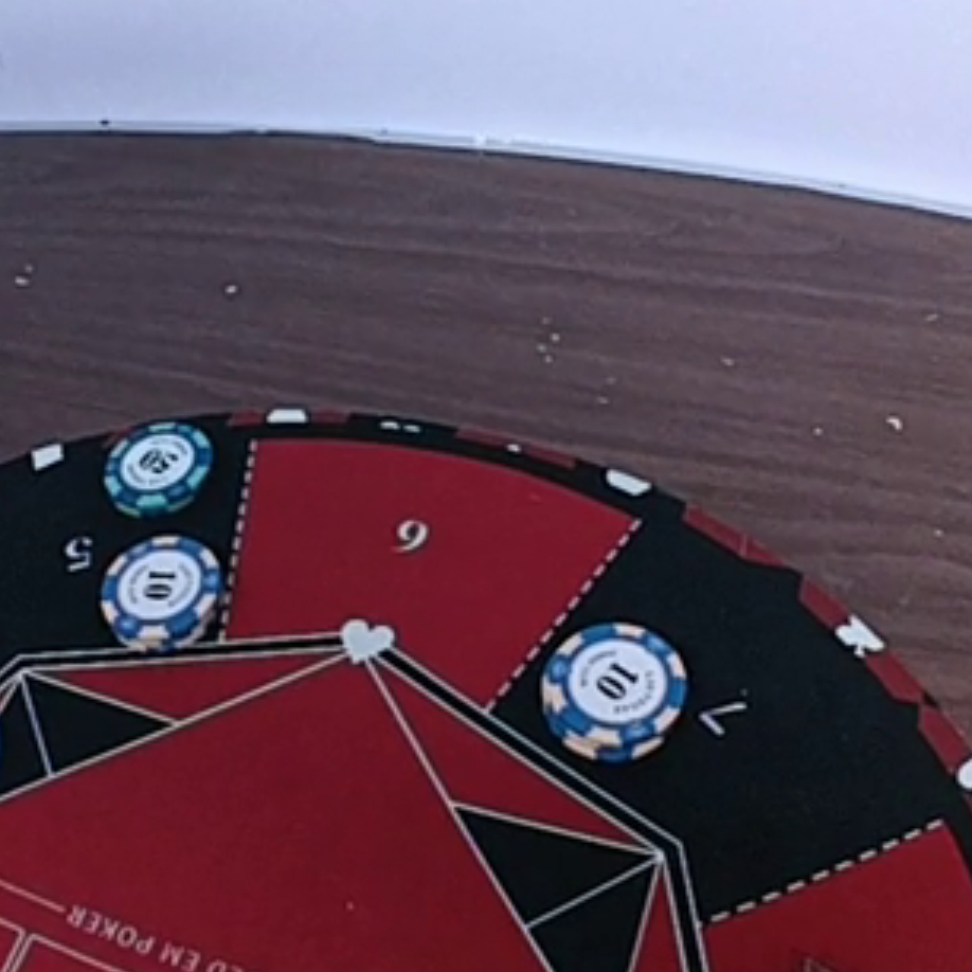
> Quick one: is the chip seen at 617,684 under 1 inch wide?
no
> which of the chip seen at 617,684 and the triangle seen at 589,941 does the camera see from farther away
the chip
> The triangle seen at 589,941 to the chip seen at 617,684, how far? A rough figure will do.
roughly 3 inches
